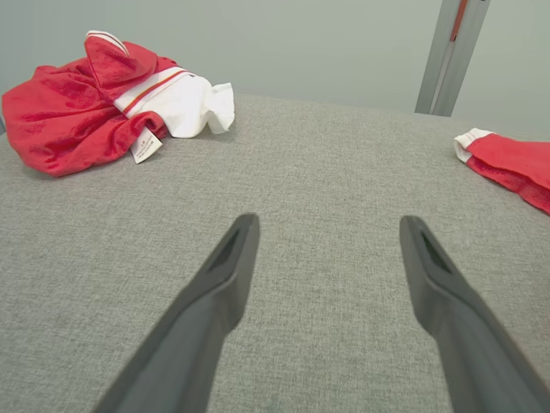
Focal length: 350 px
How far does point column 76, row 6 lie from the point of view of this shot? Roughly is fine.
71 centimeters
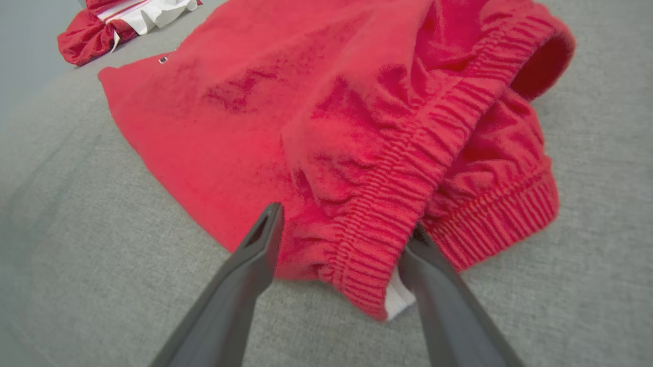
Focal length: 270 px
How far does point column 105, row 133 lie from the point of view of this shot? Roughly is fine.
22 centimeters
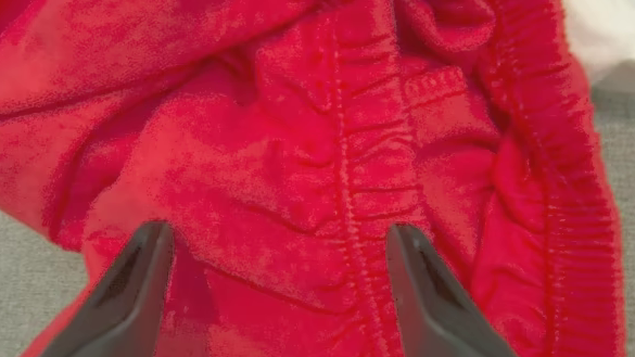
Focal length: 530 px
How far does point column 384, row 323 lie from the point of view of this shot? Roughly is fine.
11 centimeters
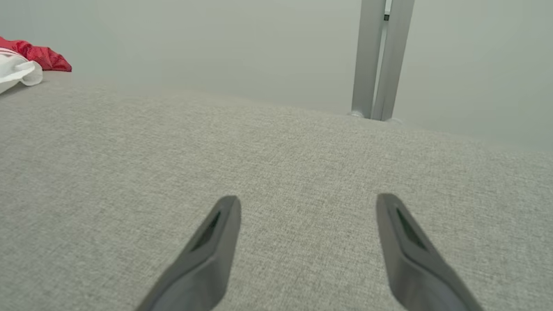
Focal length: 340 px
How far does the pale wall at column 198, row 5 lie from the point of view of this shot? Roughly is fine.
66 centimeters
